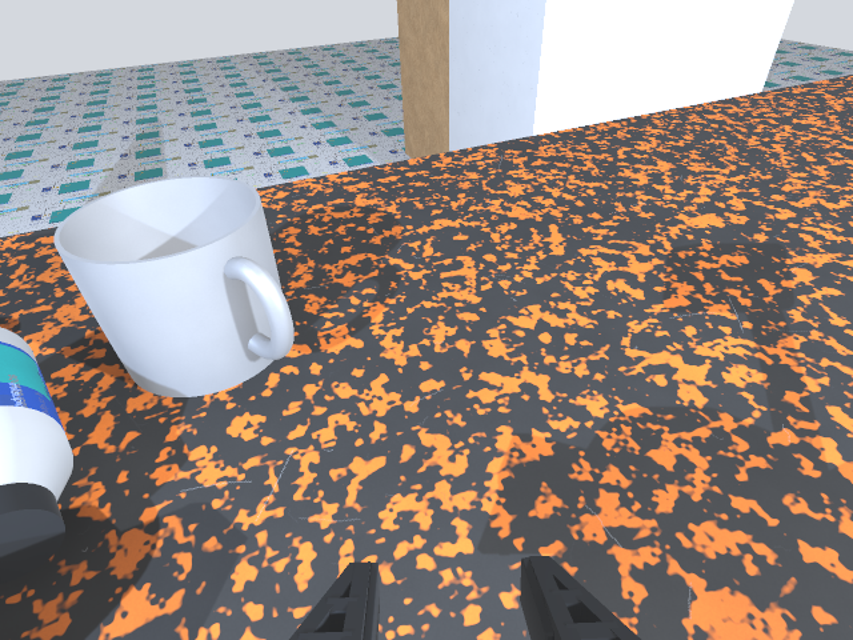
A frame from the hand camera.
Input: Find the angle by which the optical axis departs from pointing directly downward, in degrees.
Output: 52
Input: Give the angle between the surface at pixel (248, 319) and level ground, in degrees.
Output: 89
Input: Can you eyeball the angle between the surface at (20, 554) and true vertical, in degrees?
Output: 0
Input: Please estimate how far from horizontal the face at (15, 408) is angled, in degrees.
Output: 43
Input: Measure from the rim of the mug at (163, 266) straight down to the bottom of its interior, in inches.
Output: 2.8
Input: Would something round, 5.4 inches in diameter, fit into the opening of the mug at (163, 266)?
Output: No.
